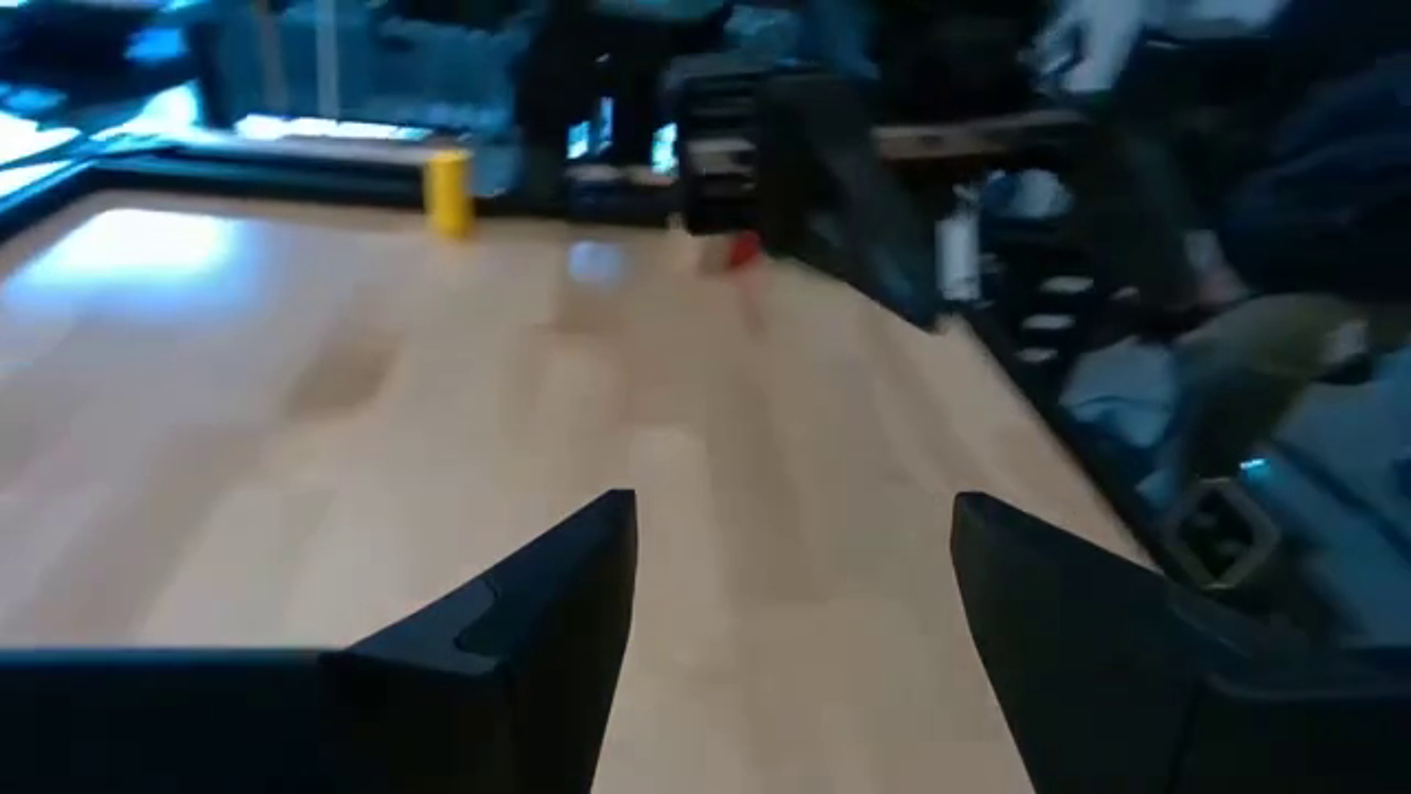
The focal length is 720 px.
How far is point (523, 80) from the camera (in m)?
0.575
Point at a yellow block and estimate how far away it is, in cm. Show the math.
Pixel: (448, 166)
Edges: (448, 151), (448, 234)
Apparent size = 234 - 151 = 83 px
True size ≈ 6.5 cm
Distance from the camera = focal length × true size / apparent size = 720 × 6.5 / 83 = 56.4 cm
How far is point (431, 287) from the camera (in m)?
0.507
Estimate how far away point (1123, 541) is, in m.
0.381
